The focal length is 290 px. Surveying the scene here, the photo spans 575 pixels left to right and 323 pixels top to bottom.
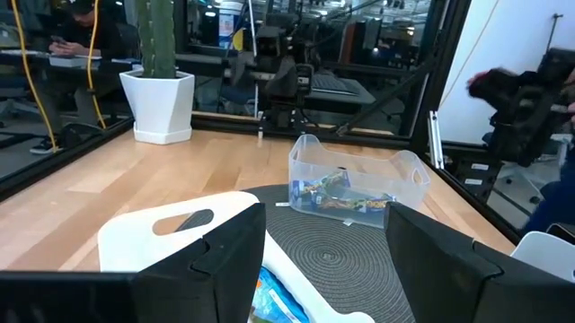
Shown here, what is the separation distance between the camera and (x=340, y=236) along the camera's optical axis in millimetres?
394

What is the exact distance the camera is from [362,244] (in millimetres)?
382

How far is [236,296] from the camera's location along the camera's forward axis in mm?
72

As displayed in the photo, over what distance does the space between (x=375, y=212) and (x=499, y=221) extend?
0.23 meters

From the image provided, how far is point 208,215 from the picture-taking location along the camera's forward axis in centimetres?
40.6

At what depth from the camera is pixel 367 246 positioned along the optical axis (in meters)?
0.38

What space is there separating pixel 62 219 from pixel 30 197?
8.3cm

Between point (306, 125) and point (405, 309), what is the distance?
1.892ft

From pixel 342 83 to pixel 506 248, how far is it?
3.373ft

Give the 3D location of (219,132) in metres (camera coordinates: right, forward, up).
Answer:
(-0.183, 0.753, 0.084)

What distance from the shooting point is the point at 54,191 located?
0.42 metres

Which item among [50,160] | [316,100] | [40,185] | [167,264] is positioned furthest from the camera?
[316,100]

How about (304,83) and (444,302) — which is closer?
(444,302)

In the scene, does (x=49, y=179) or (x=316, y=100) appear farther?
(x=316, y=100)

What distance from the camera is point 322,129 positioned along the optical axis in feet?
2.60

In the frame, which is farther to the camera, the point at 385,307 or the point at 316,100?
the point at 316,100

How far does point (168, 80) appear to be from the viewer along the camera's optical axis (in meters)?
0.58

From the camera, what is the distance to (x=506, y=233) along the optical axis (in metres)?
0.45

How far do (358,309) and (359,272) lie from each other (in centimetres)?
5.5

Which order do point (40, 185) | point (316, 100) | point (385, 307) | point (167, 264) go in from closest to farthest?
point (167, 264), point (385, 307), point (40, 185), point (316, 100)

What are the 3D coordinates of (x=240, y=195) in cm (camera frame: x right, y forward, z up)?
(-5.2, 30.4, -3.2)

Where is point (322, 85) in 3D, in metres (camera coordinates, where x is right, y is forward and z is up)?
(0.133, 1.210, 0.329)
